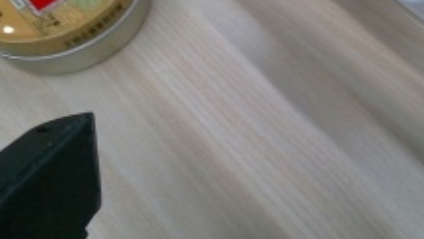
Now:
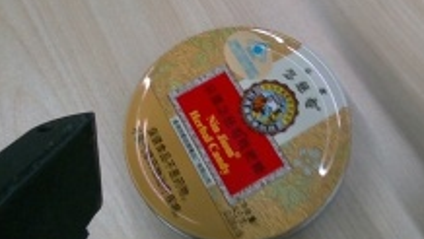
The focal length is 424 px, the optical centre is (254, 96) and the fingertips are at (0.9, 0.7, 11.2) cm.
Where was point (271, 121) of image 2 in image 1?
out of view
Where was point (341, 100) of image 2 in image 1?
out of view
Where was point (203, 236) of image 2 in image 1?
[15, 40]
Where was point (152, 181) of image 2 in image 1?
out of view
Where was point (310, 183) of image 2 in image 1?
out of view
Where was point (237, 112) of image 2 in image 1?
out of view
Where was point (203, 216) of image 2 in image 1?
[14, 28]
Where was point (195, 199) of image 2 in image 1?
[8, 18]
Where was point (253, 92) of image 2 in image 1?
out of view
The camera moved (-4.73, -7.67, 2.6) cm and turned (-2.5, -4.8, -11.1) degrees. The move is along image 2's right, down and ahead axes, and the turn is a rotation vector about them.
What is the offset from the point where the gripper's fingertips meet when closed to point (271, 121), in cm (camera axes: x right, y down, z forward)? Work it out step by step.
In image 1: out of view, so can't triangulate
Depth ≈ 13.0 cm
Right of the camera = (x - centre x) * depth / focal length = (271 - 254) * 13.0 / 424 = 0.5 cm
Down from the camera = (y - centre y) * depth / focal length = (121 - 96) * 13.0 / 424 = 0.8 cm
Offset = (right, down, depth) - fingertips = (0.5, 0.8, 13.0) - (0.9, 0.7, 11.2) = (-0.4, 0.1, 1.8) cm
Between the fingers? no
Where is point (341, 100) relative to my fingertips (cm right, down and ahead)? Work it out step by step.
In image 1: out of view, so can't triangulate
Depth ≈ 13.2 cm
Right of the camera = (x - centre x) * depth / focal length = (341 - 254) * 13.2 / 424 = 2.7 cm
Down from the camera = (y - centre y) * depth / focal length = (100 - 96) * 13.2 / 424 = 0.1 cm
Offset = (right, down, depth) - fingertips = (2.7, 0.1, 13.2) - (0.9, 0.7, 11.2) = (1.8, -0.6, 2.0) cm
Between the fingers? no
